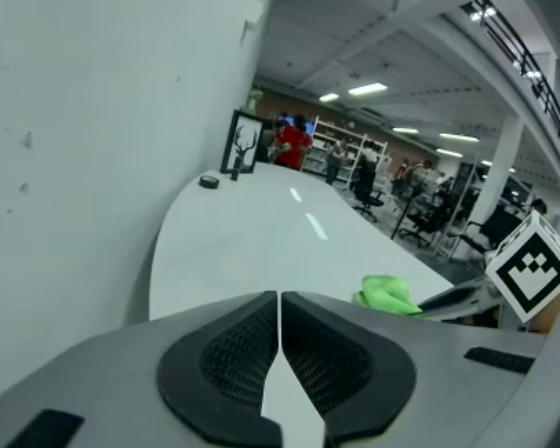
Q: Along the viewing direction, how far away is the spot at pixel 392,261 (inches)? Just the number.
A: 17.6
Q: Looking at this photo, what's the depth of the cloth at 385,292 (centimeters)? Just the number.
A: 26.4
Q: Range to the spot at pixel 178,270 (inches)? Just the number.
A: 9.3
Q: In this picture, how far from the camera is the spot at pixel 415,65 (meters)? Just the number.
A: 2.246
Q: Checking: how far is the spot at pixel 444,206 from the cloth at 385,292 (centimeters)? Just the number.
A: 412.3
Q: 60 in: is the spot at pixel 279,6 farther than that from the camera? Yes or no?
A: Yes
